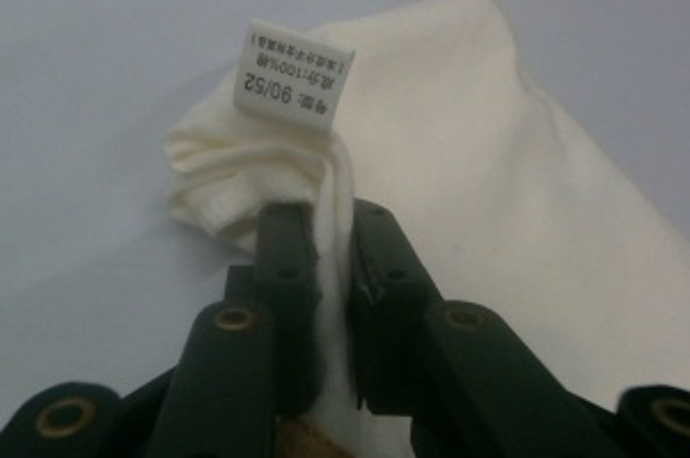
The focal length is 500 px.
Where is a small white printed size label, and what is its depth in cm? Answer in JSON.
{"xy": [271, 79], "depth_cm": 8.6}
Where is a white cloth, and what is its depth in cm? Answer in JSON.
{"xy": [542, 239], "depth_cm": 11.1}
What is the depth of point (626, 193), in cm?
14.1
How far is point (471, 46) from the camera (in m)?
0.127
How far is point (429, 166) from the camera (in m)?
0.109
